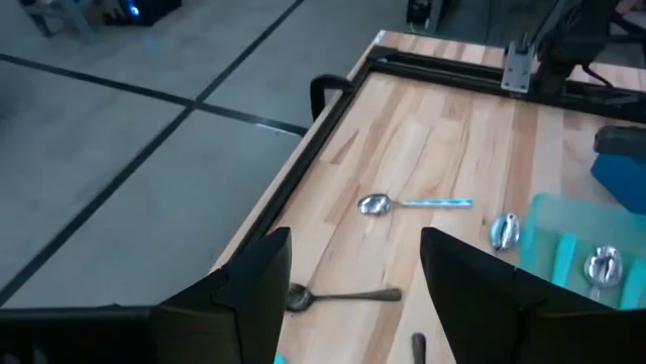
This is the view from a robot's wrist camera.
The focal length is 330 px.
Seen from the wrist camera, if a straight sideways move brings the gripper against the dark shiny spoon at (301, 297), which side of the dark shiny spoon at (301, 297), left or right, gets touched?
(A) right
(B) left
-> A
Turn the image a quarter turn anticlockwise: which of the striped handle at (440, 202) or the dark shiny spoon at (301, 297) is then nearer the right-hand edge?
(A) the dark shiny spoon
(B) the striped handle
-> A
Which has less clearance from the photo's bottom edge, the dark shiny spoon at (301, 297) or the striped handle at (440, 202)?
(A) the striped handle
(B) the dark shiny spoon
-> B
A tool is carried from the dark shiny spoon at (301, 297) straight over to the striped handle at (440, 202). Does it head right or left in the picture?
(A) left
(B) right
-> B
